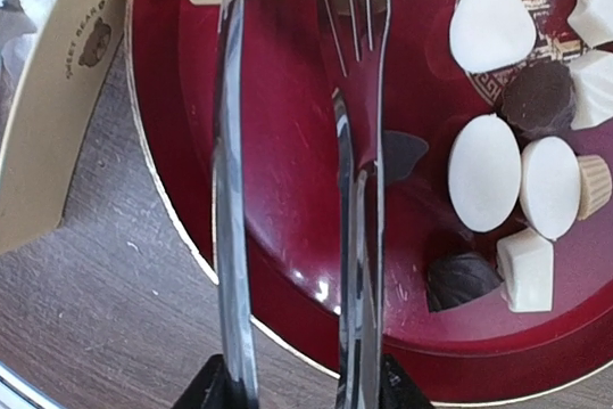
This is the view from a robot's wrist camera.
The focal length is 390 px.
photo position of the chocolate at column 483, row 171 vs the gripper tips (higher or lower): higher
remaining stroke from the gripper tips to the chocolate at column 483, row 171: 48mm
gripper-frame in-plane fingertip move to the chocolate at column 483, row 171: right 62mm, then up 36mm
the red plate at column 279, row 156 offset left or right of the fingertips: left 8mm
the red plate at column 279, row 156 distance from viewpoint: 143mm
